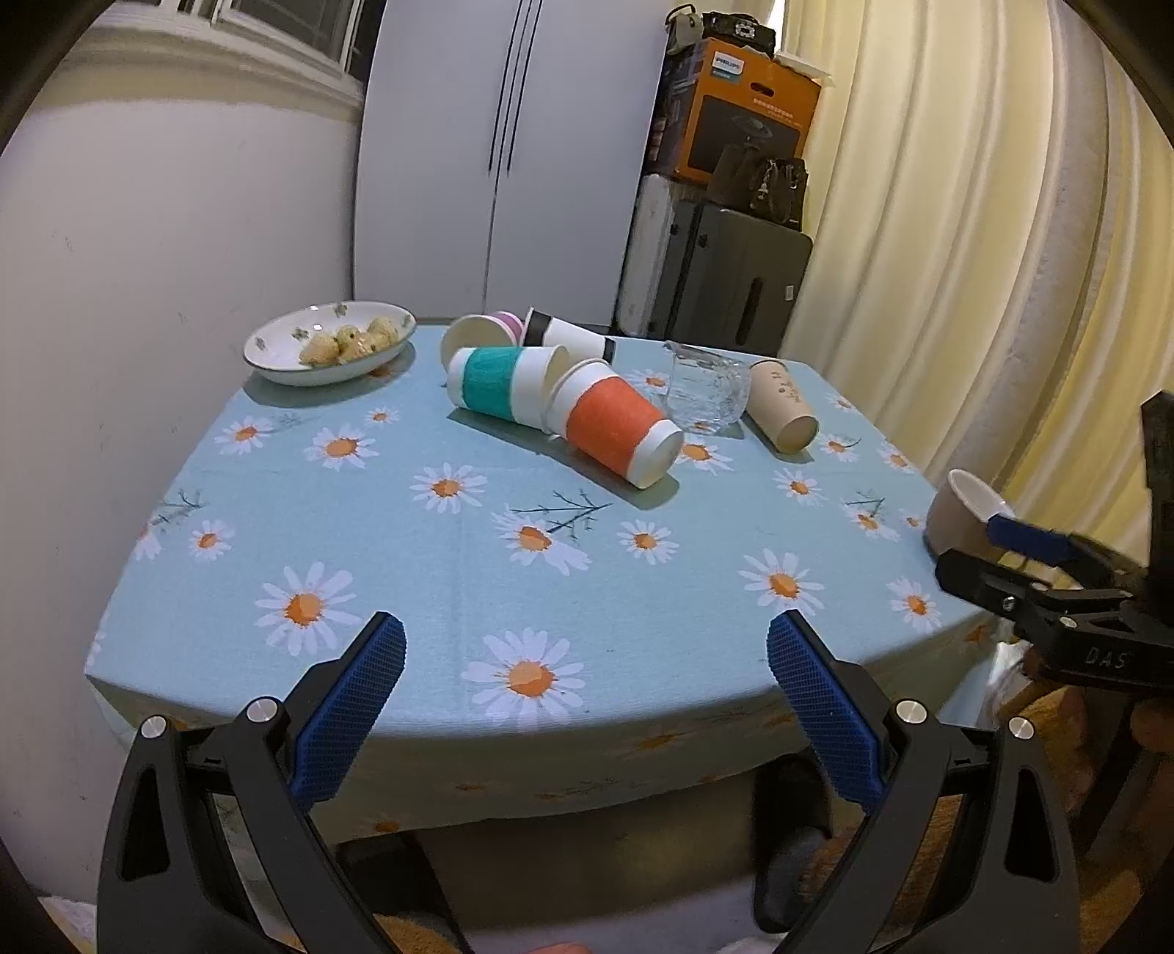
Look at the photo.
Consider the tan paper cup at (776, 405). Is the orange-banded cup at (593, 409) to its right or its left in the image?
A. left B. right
A.
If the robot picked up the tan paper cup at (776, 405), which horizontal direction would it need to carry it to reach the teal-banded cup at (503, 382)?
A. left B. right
A.
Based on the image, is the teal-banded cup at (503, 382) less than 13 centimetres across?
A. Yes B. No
A.
